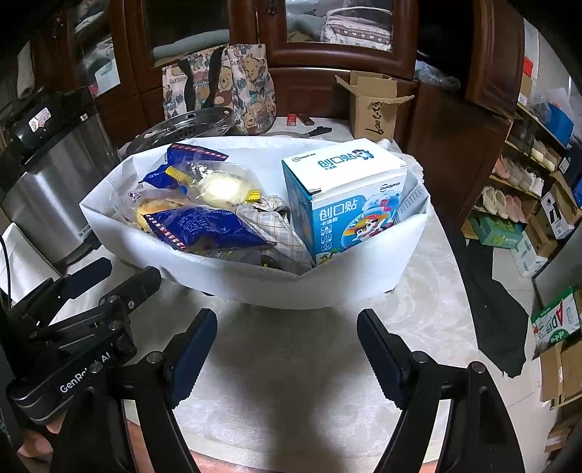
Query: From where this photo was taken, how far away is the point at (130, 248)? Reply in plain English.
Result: The z-distance from the camera to the point at (130, 248) is 0.152 metres.
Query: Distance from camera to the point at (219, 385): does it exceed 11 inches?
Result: no
